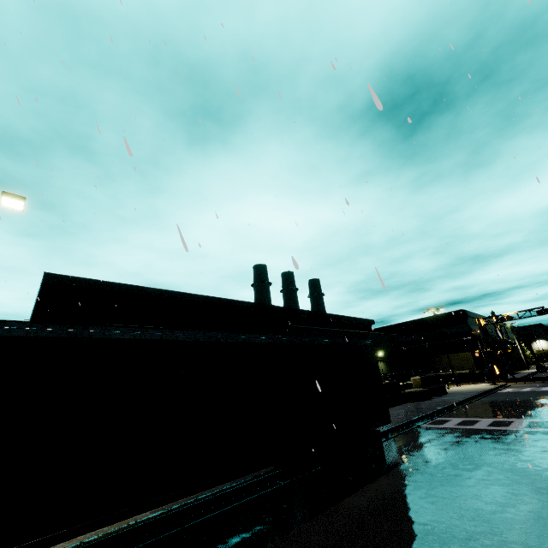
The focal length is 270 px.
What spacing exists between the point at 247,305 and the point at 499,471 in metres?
22.4

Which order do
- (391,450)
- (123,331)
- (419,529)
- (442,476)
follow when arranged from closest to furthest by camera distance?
(123,331) → (419,529) → (442,476) → (391,450)

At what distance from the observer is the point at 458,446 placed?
1033 cm

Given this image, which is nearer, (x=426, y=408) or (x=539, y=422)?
(x=539, y=422)

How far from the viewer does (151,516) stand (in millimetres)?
6309

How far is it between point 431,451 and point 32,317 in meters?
30.3

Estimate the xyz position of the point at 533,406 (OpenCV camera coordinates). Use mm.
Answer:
(16227, 8261, 17109)

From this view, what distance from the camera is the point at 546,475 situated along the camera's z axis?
7.05 metres

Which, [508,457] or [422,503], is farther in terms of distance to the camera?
[508,457]

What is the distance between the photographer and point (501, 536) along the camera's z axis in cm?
481

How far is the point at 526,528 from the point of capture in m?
4.95

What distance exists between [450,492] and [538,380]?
35654 mm

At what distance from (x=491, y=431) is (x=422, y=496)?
27.2 ft

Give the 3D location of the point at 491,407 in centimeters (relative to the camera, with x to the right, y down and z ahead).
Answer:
(1463, 894, 1839)

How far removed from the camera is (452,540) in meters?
4.83

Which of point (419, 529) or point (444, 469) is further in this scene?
point (444, 469)

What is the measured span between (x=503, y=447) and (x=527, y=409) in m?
9.66

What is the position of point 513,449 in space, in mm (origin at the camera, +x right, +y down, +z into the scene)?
(8202, 6001, 9391)

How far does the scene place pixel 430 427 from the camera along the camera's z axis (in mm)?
14055

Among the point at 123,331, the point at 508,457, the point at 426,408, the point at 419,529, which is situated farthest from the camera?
the point at 426,408

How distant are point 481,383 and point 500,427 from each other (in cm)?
2772

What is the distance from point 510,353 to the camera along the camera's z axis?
39.8 m

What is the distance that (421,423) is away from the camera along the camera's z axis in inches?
590
